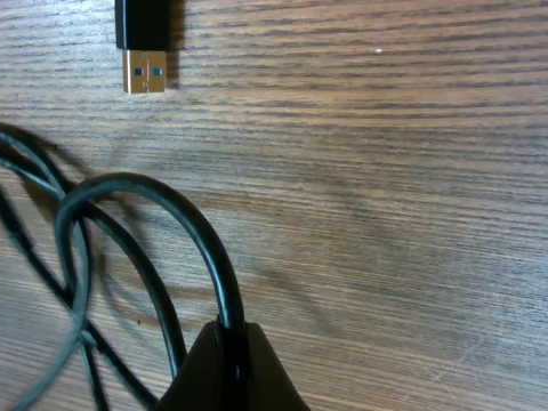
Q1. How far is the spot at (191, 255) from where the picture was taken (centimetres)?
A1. Approximately 14.4 cm.

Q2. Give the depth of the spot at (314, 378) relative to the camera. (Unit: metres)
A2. The camera is 0.160 m from the spot at (314, 378).

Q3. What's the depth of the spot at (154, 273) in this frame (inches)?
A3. About 5.7 in from the camera.

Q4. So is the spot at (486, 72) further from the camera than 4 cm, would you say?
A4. yes

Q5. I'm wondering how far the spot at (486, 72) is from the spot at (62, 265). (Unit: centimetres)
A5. Approximately 17.0 cm.

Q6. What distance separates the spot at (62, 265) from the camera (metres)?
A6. 0.156 m or so.

